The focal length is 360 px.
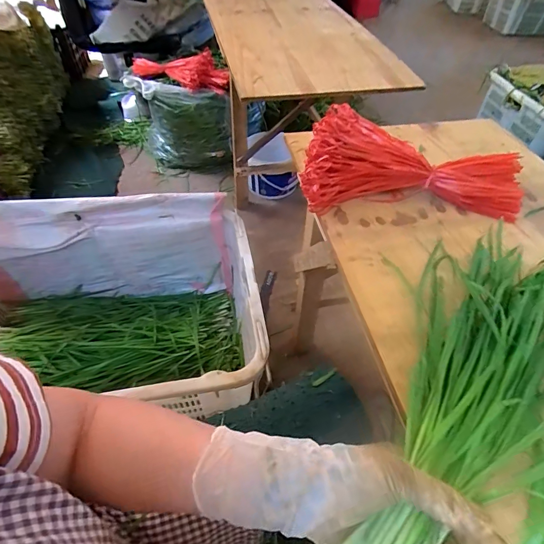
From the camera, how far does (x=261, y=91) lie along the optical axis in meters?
0.840

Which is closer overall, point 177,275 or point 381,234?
point 381,234

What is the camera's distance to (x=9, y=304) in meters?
0.962

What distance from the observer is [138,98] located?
191.4 centimetres

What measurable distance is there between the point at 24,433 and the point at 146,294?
2.789ft

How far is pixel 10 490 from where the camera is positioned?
209 mm

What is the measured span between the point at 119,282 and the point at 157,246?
185 millimetres

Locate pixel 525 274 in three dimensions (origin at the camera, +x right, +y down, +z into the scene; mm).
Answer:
(328, 3, 470)

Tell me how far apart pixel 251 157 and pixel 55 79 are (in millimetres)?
1338

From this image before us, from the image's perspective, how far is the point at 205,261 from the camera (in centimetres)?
100.1

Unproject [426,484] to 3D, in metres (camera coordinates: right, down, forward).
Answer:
(0.102, 0.140, 0.241)

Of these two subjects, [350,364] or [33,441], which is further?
[350,364]

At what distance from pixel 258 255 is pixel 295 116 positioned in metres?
0.489

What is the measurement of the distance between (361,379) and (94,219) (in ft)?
2.836

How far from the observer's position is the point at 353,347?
1126 millimetres

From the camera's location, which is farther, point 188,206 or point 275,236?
point 275,236

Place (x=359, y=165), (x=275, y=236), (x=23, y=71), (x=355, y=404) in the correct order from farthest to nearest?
(x=23, y=71)
(x=275, y=236)
(x=359, y=165)
(x=355, y=404)

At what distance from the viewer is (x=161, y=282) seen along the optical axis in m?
1.045

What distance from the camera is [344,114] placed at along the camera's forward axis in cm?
60.2

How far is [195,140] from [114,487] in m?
1.450

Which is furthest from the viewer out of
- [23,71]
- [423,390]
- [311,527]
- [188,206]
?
[23,71]

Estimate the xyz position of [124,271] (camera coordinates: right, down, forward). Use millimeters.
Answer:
(-398, -2, 980)

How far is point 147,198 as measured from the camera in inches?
33.81
